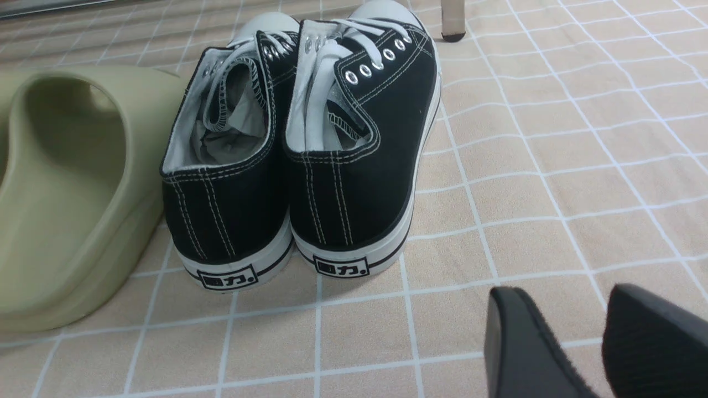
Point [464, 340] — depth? Around 0.248 m.
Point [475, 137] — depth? Around 0.361 m.
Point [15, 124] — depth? Around 0.334 m.
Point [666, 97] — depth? Around 0.363 m.
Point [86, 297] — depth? Around 0.284 m.
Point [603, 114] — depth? Around 0.359 m.
